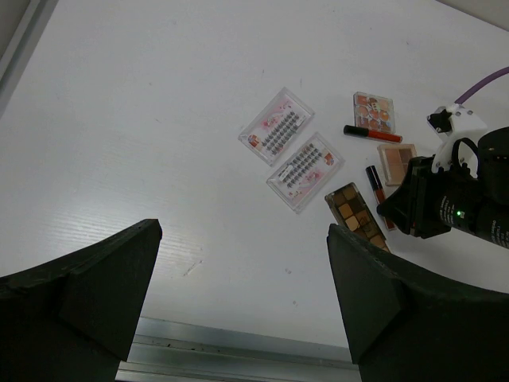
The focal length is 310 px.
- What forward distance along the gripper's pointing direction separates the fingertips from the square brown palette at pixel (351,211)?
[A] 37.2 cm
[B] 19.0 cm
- B
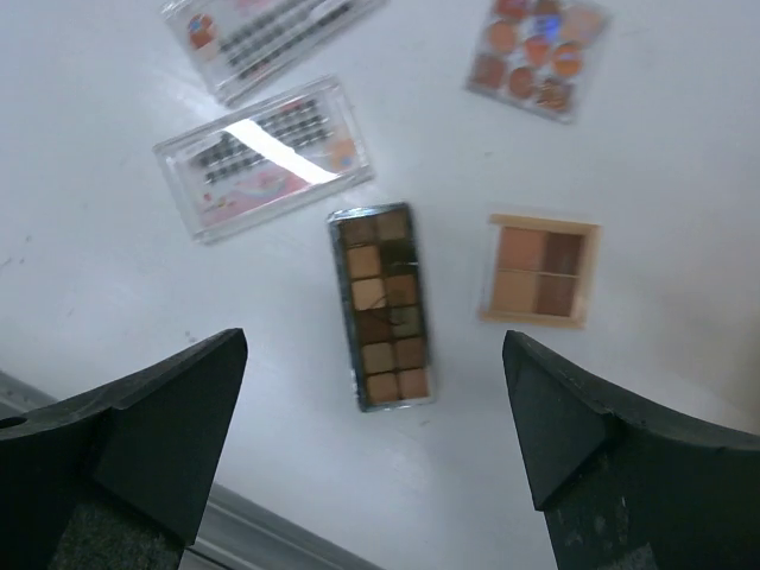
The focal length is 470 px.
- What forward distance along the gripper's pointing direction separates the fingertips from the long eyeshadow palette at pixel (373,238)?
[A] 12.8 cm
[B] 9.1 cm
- A
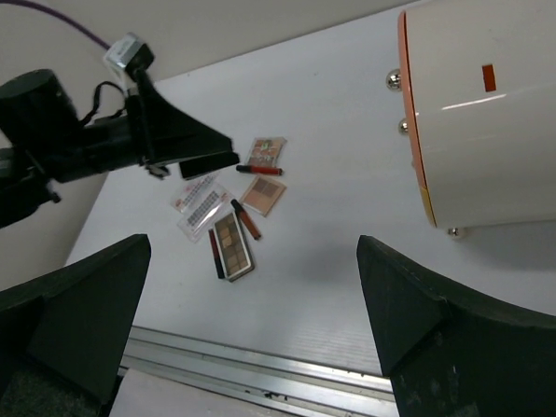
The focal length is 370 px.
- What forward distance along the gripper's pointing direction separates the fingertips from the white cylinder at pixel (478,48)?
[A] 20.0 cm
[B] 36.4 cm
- A
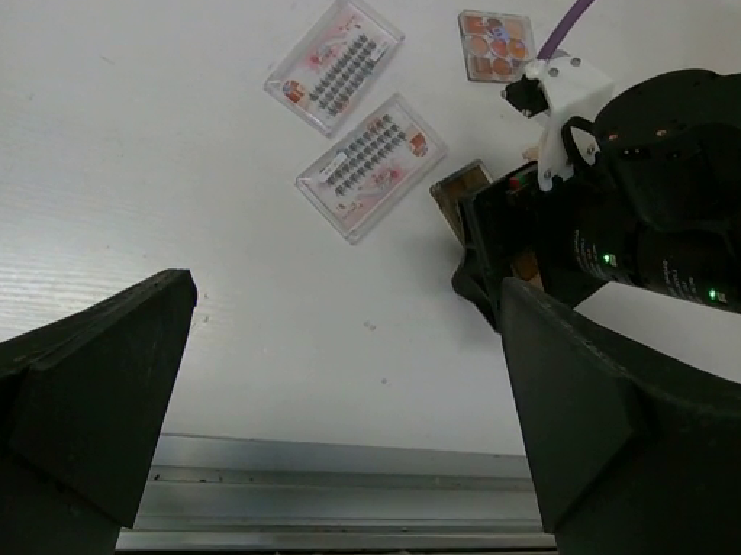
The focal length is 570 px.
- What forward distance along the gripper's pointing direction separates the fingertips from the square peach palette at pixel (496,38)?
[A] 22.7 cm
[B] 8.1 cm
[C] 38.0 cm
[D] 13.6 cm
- C
